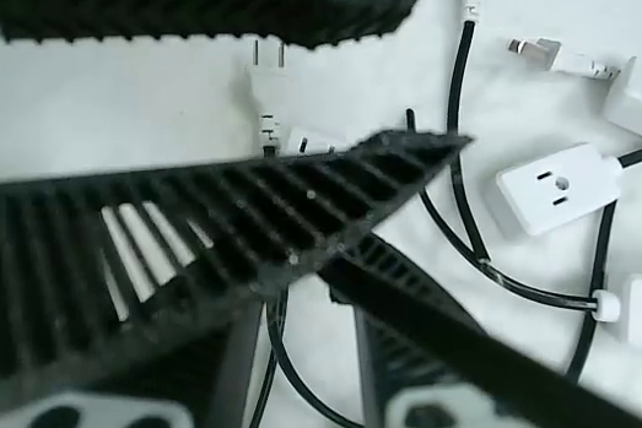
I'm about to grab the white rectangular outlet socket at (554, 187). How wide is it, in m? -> I'd estimate 0.03m.
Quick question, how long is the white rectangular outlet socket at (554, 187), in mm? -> Approximately 57mm.
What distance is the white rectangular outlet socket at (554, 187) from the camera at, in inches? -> Roughly 9in from the viewpoint.
